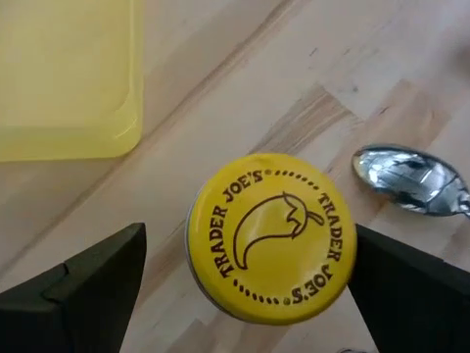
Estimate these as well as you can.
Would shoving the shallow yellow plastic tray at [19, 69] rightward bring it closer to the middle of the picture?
yes
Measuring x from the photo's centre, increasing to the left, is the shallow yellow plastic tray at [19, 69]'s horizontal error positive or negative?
positive
